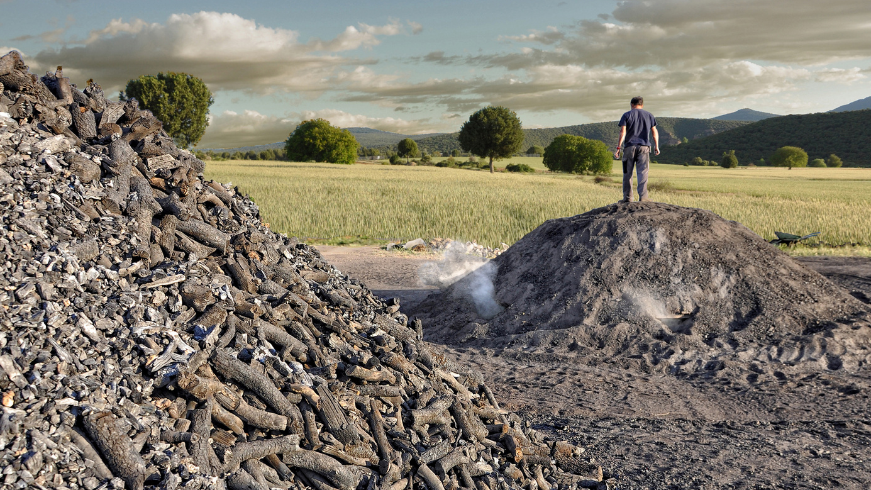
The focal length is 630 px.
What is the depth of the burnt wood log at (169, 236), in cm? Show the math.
Edges: (172, 214), (165, 256)
Actual size ≈ 31.2 cm
Size in pixels = √((172 - 165)² + (256 - 214)²) = 43 px
Distance = focal length · actual size / size in pixels = 630 · 31.2 / 43 = 457.1 cm
